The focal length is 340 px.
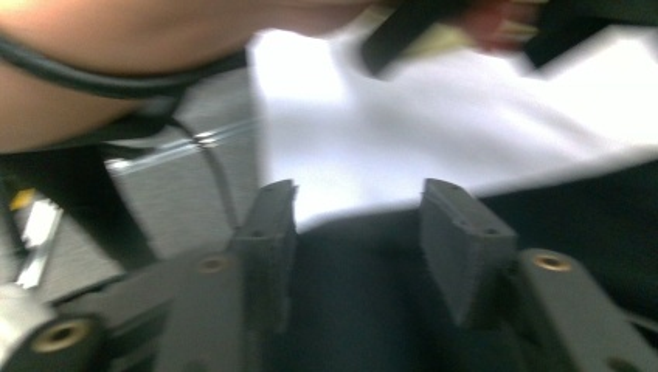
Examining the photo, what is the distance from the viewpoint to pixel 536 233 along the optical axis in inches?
5.32

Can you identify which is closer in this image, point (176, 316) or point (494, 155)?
point (176, 316)

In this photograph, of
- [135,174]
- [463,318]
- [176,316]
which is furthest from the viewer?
[135,174]

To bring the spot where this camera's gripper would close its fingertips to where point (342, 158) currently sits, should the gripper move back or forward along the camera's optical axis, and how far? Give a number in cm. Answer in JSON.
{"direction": "forward", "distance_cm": 7.3}

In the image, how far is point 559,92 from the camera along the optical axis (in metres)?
0.187

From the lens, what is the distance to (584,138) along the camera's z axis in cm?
16.6

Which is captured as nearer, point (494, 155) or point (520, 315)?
point (520, 315)

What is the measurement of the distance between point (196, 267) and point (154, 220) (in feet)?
3.869

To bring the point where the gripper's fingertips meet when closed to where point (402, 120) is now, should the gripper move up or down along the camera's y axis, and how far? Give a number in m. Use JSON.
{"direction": "up", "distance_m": 0.047}

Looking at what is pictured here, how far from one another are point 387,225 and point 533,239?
0.190ft

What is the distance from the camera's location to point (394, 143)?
0.608 feet

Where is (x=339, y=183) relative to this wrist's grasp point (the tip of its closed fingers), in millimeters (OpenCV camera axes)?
(-3, -10, 63)

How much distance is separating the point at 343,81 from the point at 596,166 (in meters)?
0.149

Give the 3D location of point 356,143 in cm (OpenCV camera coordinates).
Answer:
(1.6, -2.5, 19.0)

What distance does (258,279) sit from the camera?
0.073 meters

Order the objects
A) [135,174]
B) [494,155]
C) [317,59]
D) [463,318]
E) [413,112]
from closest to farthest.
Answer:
[463,318], [494,155], [413,112], [317,59], [135,174]

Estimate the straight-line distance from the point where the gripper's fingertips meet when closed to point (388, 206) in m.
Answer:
0.053

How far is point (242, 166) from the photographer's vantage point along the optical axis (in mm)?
1182

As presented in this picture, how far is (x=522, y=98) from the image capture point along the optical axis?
0.190m

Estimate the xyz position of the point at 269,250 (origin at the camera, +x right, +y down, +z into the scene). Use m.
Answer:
(-0.013, 0.014, 0.073)

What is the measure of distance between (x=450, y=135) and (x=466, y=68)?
0.061 metres

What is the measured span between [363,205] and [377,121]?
0.060 metres

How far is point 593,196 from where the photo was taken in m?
0.148

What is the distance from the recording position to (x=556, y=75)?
0.196m

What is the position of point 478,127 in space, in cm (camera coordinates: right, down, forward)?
(8.2, -3.2, 18.2)

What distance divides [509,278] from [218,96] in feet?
5.012

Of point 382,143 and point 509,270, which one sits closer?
point 509,270
